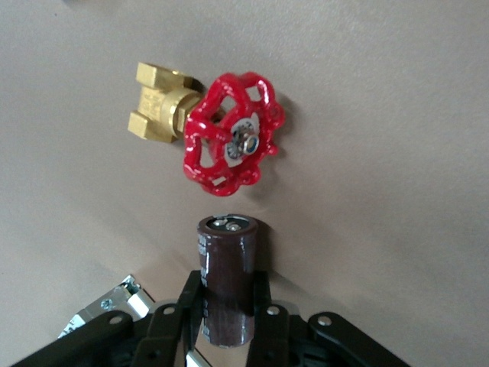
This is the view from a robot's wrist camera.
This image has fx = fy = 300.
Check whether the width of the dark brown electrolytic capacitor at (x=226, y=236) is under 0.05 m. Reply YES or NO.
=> YES
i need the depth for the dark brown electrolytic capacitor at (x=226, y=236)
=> 0.134 m
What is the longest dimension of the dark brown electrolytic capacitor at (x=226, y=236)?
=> 0.066 m
